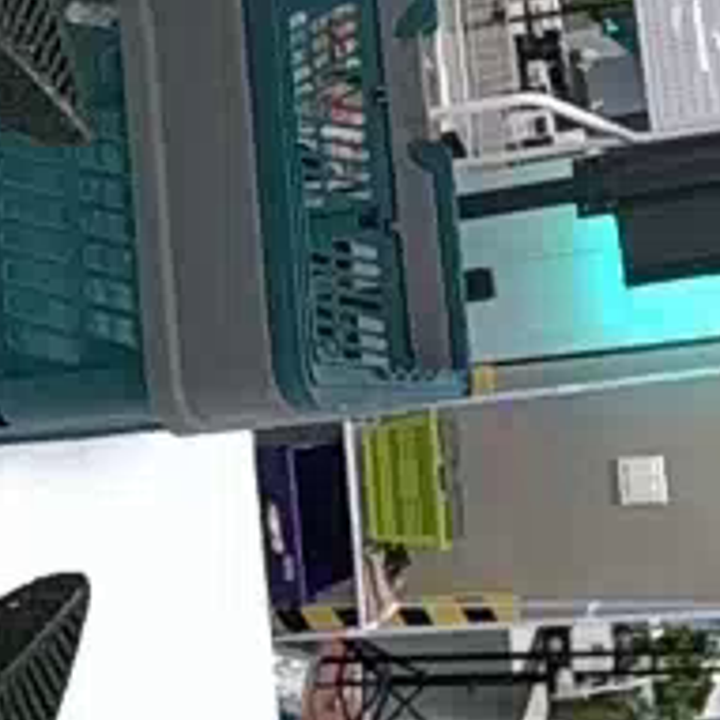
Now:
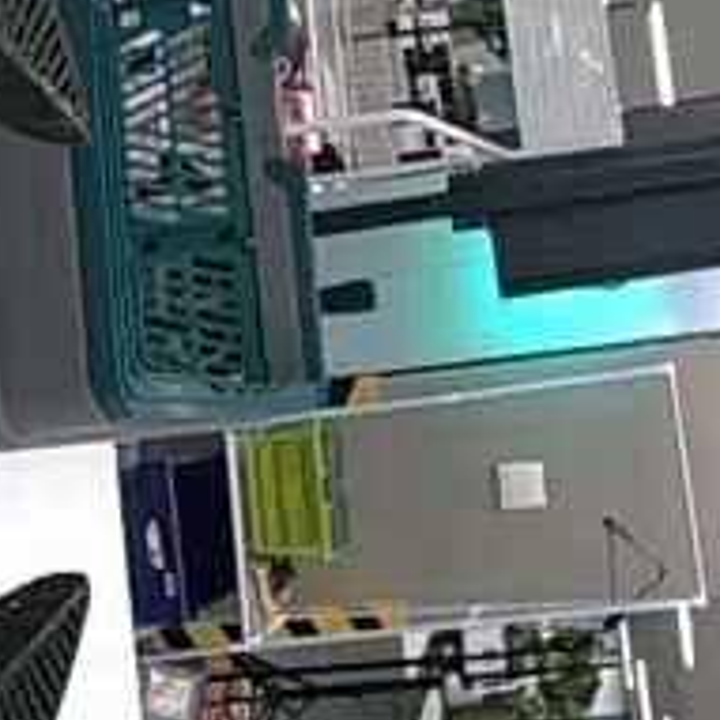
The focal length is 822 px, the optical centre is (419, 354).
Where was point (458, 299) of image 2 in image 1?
[578, 289]
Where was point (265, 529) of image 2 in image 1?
[381, 517]
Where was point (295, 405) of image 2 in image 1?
[443, 393]
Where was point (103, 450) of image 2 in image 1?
[242, 436]
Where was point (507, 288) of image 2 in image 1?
[631, 276]
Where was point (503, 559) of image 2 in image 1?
[621, 556]
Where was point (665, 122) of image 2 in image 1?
out of view
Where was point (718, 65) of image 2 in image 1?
out of view
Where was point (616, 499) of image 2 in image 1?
out of view
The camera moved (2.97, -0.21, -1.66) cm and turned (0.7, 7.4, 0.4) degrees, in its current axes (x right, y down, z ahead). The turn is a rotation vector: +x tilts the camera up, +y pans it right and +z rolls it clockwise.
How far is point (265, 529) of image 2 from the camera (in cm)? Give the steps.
Match in image 1: (381, 517)
Lens distortion: small
Without the rotation = (381, 517) rotated by (-0.7, -7.4, -0.4) degrees = (274, 531)
Disparity in x = 274 − 265 = 9 px, too small to triangulate
Depth by eye ≈ 204.5 cm
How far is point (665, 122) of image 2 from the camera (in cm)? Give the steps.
Match in image 1: out of view, so can't triangulate
Depth by eye ≈ 161.7 cm
